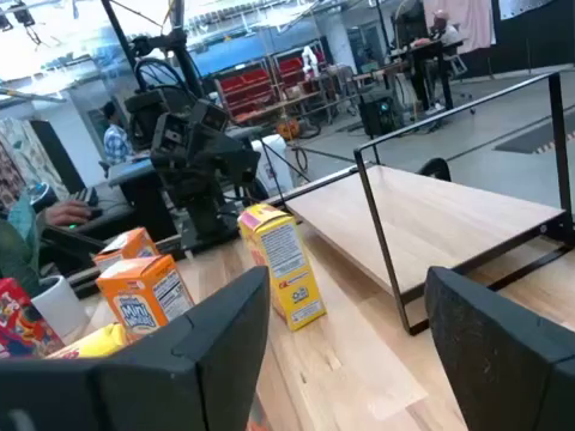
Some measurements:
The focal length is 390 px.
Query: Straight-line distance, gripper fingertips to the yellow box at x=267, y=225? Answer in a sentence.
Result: The distance from the fingertips to the yellow box at x=267, y=225 is 11.0 in.
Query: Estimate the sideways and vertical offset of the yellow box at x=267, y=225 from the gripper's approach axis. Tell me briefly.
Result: It's 2.2 in left and 3.3 in down.
